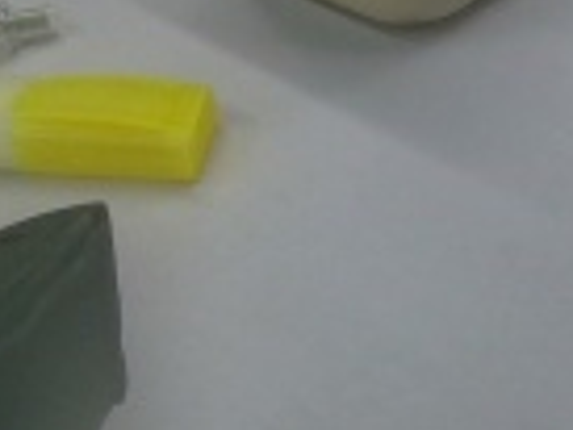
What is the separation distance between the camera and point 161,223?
0.198 m

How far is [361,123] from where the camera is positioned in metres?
0.212

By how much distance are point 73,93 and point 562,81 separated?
0.113 meters

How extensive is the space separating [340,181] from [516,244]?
42mm

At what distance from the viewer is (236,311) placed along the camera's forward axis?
178 millimetres

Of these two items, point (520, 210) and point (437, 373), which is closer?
point (437, 373)

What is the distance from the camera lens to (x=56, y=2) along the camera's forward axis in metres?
0.265

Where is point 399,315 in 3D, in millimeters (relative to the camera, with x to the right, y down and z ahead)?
(22, 19, 172)

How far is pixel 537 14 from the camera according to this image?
23.5 cm

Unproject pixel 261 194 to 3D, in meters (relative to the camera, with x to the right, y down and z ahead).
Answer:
(-0.005, -0.005, 0.200)

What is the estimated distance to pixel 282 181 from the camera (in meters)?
0.202

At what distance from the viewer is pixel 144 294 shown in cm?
18.4

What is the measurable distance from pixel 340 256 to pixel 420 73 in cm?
6.3

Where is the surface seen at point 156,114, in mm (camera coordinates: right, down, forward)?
(-27, -22, 202)

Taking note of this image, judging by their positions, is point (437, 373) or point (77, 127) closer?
point (437, 373)

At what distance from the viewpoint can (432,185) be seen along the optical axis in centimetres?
19.4

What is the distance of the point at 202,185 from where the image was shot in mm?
204

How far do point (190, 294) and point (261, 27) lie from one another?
0.091 metres

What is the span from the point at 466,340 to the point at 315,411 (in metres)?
0.030
